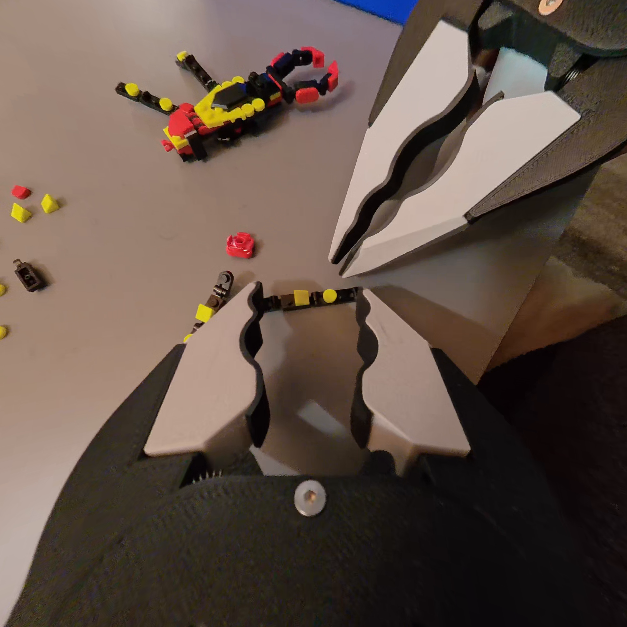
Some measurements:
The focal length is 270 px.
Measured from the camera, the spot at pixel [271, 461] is 13.8 cm away.
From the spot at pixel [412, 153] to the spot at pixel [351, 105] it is 11.8 cm.
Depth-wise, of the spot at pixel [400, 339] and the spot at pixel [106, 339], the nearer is the spot at pixel [400, 339].
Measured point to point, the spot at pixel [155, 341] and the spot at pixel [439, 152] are 22.3 cm apart.
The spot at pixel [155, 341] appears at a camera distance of 15.3 cm.
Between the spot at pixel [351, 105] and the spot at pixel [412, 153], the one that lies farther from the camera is the spot at pixel [351, 105].
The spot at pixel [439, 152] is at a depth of 19.0 cm.
